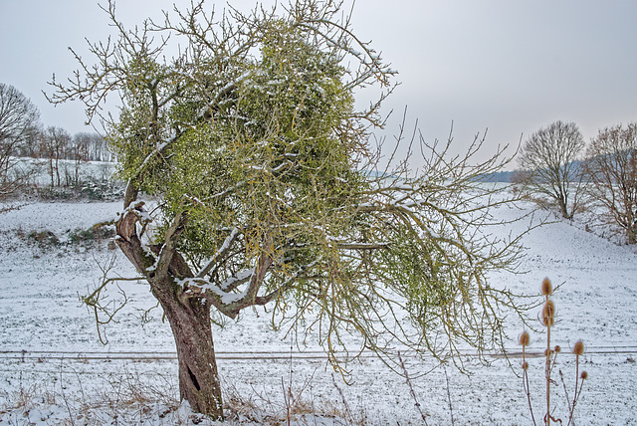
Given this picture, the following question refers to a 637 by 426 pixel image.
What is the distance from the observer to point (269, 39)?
491 centimetres

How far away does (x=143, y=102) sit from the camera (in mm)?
5449

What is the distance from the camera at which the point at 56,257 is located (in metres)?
21.5

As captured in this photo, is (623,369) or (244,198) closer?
(244,198)

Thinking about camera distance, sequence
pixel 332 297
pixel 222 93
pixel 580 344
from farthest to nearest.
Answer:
pixel 222 93, pixel 332 297, pixel 580 344

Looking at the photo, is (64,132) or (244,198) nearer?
(244,198)

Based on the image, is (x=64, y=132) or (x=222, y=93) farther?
(x=64, y=132)

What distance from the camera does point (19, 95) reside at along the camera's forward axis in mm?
18047

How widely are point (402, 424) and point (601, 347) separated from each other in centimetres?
811

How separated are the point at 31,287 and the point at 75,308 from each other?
173 inches

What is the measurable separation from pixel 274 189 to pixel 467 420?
240 inches

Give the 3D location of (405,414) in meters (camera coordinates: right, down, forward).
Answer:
(1.67, 3.87, 7.82)

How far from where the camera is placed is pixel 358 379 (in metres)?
9.80

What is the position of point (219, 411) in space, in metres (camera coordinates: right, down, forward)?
(-1.42, 2.85, 5.86)

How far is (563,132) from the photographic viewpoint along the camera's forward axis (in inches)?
1238

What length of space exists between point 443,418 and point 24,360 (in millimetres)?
9993

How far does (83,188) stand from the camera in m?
28.9

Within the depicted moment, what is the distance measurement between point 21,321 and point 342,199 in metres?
13.9

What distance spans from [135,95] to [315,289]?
3534 mm

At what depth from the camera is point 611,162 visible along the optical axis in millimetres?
26672

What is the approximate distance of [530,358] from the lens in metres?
11.1

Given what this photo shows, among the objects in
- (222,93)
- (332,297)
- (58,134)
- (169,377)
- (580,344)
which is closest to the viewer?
(580,344)

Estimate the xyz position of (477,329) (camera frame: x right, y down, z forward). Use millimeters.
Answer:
(1911, 1408, 4906)
